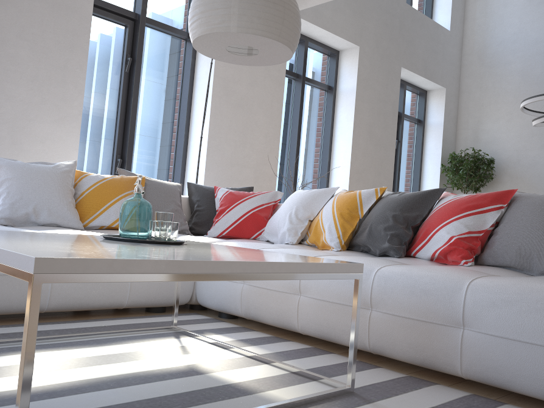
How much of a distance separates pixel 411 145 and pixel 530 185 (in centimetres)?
192

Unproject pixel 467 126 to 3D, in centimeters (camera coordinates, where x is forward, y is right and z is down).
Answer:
(881, 323, -127)

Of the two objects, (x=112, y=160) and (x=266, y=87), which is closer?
(x=112, y=160)

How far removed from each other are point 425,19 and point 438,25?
0.38 metres

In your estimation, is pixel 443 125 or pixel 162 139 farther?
pixel 443 125

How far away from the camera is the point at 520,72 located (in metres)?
8.25

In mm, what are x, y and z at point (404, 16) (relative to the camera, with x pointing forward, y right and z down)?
(7794, 1937, -2734)

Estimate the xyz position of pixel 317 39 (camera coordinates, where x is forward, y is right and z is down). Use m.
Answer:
(6.95, 0.59, -2.13)

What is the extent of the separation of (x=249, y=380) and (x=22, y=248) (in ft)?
2.99

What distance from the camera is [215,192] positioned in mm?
4121

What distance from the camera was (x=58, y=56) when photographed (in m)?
4.40

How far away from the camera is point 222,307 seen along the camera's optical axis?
2967 millimetres

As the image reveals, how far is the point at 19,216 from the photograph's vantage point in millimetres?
3081

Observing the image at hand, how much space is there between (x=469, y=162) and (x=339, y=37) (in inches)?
115

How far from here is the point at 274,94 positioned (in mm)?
6057

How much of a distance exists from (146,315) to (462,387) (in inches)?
67.2

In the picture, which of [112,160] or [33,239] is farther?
[112,160]

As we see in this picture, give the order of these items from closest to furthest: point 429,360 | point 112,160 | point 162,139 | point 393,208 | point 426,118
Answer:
point 429,360 < point 393,208 < point 112,160 < point 162,139 < point 426,118

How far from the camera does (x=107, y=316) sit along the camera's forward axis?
9.45 ft

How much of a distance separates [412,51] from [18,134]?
5766 millimetres

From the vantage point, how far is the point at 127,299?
2857mm

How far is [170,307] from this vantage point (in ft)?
10.9

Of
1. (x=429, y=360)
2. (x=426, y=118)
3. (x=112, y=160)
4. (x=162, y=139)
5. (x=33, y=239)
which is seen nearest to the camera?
(x=33, y=239)
